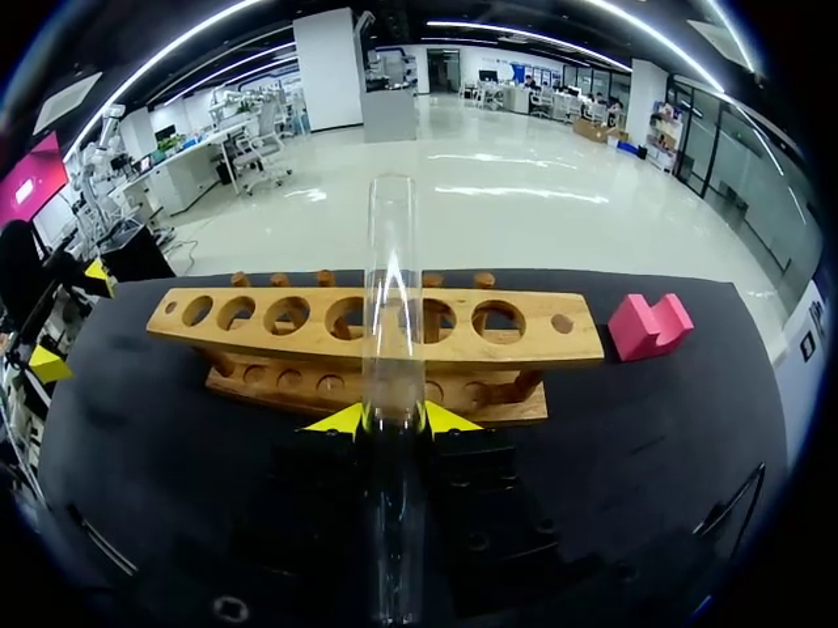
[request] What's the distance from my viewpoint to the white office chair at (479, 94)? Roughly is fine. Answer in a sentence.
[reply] Measured from the camera, the white office chair at (479, 94) is 463 centimeters away.
